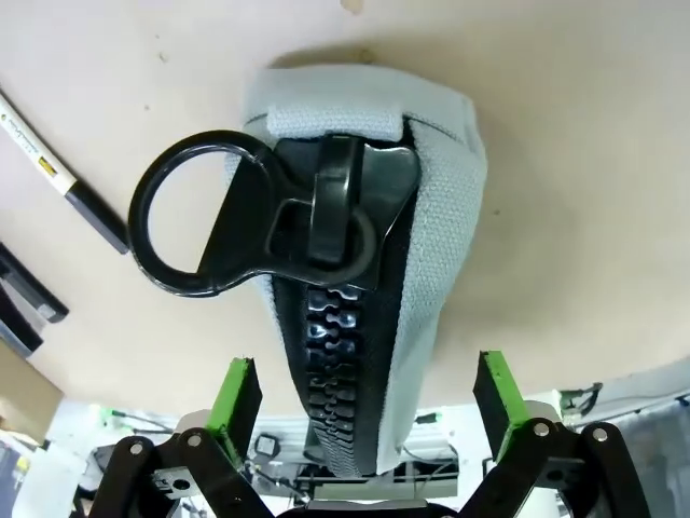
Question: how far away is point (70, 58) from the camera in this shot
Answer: The camera is 13.2 centimetres from point (70, 58).

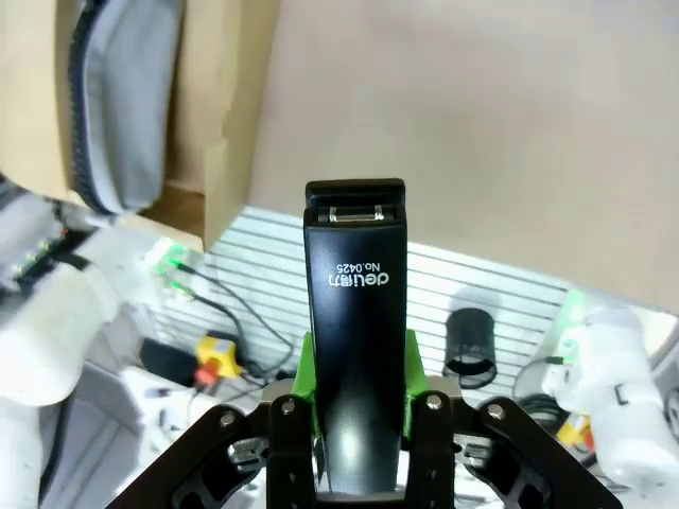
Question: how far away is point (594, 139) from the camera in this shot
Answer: The camera is 26.7 centimetres from point (594, 139).

